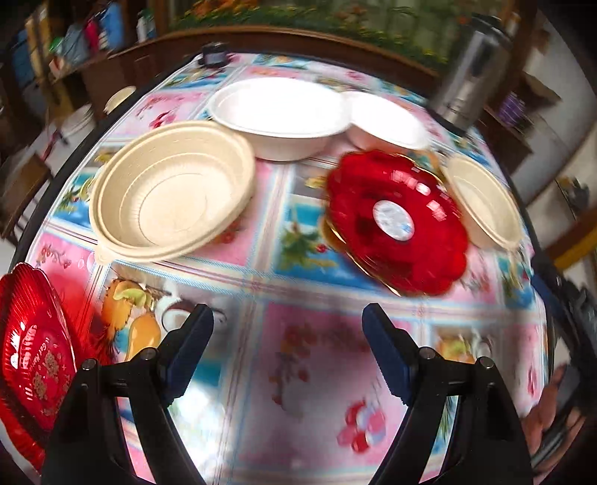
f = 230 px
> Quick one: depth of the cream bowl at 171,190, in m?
The cream bowl at 171,190 appears at a camera distance of 0.213 m.
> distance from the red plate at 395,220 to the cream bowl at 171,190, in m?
The distance from the red plate at 395,220 to the cream bowl at 171,190 is 0.235 m.
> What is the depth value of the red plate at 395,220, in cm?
The camera is separated from the red plate at 395,220 by 22.2 cm.
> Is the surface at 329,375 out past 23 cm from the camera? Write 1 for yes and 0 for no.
0
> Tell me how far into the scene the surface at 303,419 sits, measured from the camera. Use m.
The distance from the camera to the surface at 303,419 is 0.133 m.
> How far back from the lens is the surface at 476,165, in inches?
The camera sees the surface at 476,165 at a depth of 10.1 in.
